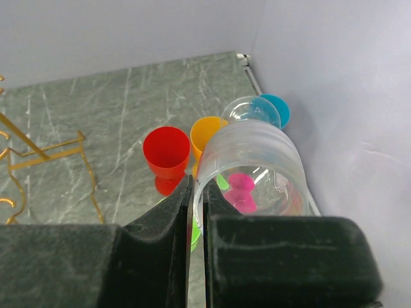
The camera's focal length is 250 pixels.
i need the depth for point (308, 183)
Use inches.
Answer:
The camera is 26 in from point (308, 183).
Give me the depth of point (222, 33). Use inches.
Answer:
It's about 28 in away.
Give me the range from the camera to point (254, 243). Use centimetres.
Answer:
Around 4 cm.
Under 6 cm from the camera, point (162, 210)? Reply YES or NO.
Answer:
NO
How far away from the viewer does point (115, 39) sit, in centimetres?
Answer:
Its depth is about 64 cm.
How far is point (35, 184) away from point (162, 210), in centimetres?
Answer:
The distance is about 60 cm.
